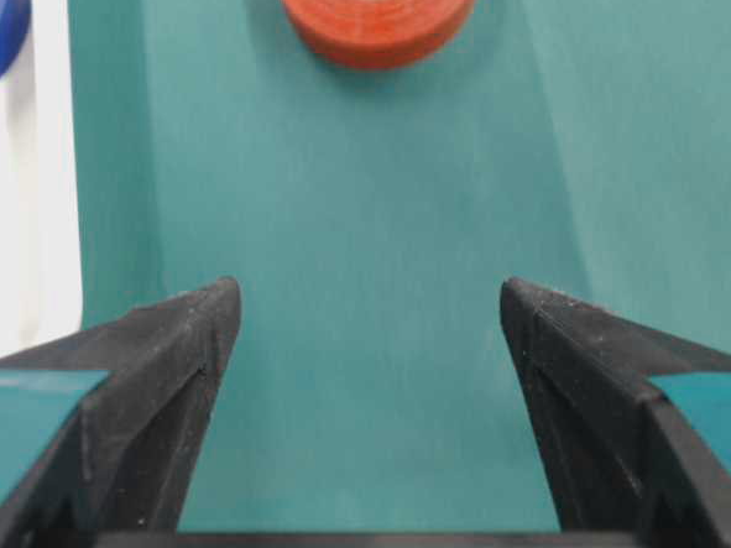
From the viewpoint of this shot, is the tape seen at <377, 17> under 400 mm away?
Yep
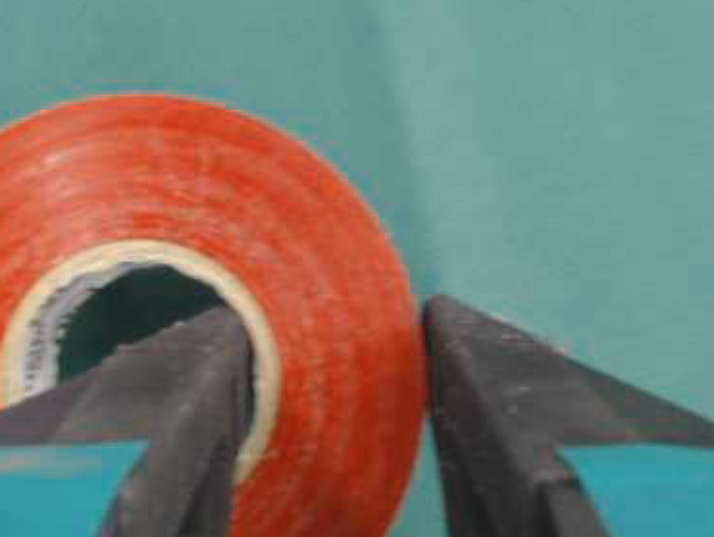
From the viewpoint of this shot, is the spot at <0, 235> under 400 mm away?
Yep
